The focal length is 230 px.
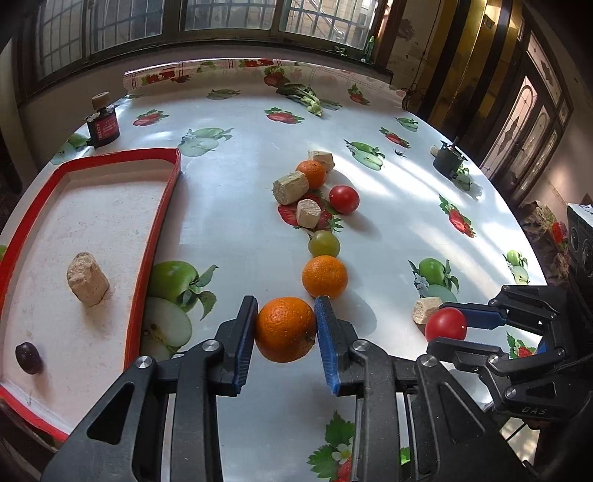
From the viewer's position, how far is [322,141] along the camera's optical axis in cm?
35.2

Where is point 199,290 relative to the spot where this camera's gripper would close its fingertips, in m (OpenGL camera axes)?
(-0.066, -0.002, -0.037)

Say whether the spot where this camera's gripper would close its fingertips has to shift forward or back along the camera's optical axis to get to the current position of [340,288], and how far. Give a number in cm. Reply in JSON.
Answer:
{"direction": "forward", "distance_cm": 3.4}

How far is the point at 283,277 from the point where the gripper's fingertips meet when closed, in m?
0.058

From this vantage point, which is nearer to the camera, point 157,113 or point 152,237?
point 152,237

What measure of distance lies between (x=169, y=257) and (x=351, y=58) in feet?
4.875

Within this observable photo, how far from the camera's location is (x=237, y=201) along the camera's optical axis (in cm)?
23.3

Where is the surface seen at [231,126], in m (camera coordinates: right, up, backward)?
(-0.091, 0.197, -0.341)

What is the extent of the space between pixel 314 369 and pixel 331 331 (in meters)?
0.075

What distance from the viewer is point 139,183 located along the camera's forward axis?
0.739 feet

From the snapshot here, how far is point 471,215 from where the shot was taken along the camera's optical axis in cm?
31.9

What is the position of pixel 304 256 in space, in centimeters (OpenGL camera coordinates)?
(1.7, -1.2, -20.5)

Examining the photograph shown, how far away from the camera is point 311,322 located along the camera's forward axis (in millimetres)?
109

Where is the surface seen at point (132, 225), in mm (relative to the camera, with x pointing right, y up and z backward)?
(-151, 17, -189)

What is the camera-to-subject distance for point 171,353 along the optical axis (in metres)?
0.134

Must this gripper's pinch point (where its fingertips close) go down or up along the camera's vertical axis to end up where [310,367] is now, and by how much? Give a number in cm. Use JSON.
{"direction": "down", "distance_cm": 5.4}

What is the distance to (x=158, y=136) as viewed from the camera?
0.988ft

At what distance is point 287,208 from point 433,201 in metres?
0.252

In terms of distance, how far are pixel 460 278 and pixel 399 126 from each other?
1.633 feet

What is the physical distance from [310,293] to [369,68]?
1.522 m

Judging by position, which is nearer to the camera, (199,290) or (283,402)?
(283,402)

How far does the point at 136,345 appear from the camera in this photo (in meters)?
0.114

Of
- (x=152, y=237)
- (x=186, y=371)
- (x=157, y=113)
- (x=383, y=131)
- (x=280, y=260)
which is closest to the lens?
(x=186, y=371)

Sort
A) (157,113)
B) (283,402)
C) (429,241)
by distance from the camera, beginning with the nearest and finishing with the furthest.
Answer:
1. (283,402)
2. (429,241)
3. (157,113)

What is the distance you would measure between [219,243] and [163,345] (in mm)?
101

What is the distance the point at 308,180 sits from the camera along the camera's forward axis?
0.802 ft

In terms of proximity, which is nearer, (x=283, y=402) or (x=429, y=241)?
(x=283, y=402)
